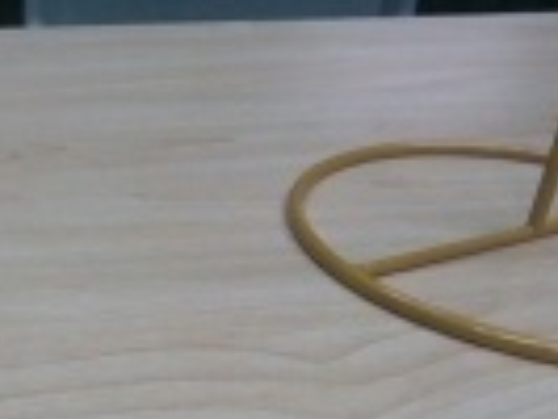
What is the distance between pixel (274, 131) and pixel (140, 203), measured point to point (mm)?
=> 102mm
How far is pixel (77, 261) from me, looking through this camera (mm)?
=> 273mm
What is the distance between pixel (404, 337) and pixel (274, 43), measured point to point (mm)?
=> 314mm
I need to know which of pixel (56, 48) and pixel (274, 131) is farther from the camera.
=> pixel (56, 48)
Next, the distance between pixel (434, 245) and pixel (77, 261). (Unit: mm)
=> 114mm
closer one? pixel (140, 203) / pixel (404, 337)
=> pixel (404, 337)
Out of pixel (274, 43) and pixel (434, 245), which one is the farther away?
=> pixel (274, 43)
